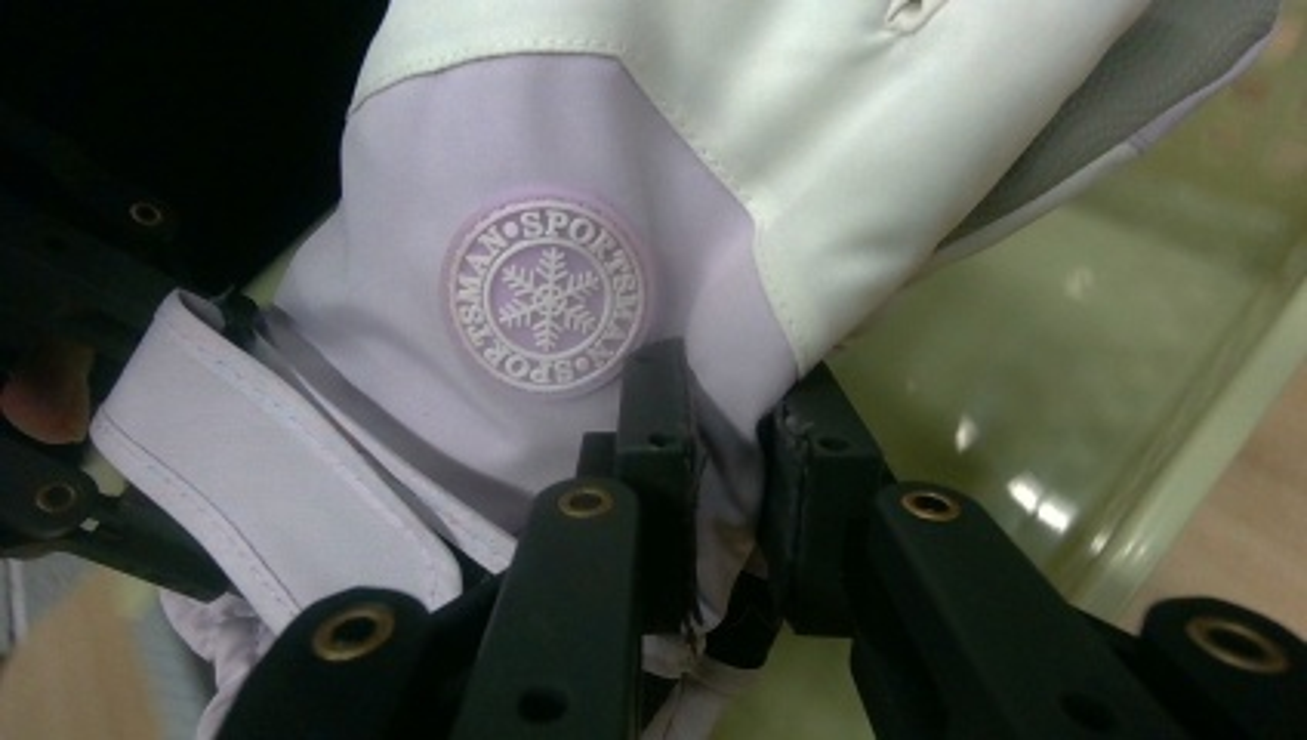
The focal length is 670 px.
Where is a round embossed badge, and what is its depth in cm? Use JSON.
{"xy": [547, 285], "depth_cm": 9.6}
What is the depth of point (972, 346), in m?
0.20
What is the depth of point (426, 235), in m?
0.10
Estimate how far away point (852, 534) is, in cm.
7.9
